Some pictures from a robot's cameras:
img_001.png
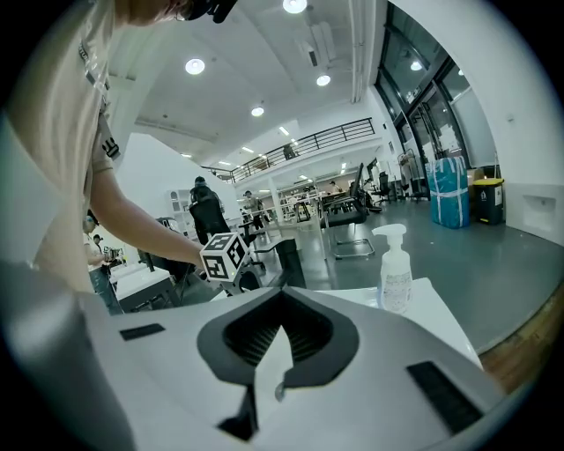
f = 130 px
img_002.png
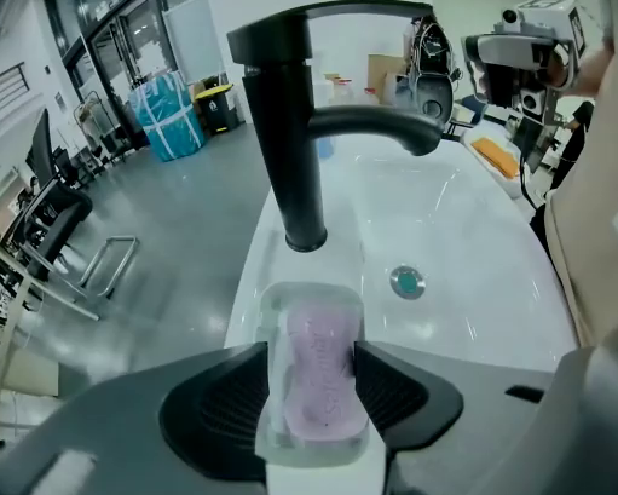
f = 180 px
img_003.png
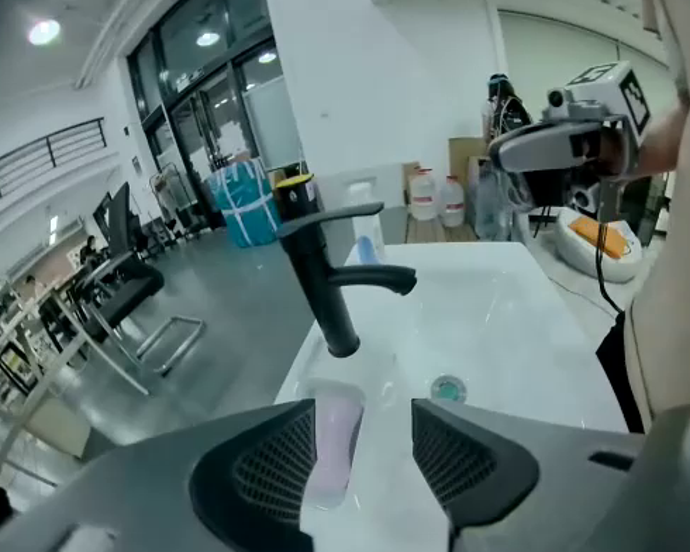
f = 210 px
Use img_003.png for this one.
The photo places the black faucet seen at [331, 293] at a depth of 0.22 metres.
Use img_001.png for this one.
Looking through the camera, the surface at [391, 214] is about 2.63 metres away.
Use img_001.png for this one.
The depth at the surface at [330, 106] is 4.72 metres.
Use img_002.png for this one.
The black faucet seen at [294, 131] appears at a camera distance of 0.10 metres.
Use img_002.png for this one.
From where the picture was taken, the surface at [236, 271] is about 0.79 metres away.
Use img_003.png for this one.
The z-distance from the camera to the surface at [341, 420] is 0.19 metres.
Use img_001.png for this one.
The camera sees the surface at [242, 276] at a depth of 0.33 metres.
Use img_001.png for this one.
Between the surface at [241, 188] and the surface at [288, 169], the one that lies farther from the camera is the surface at [241, 188].
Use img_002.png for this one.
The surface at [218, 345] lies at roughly 0.59 metres from the camera.
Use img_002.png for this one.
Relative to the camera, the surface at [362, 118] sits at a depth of 0.09 metres.
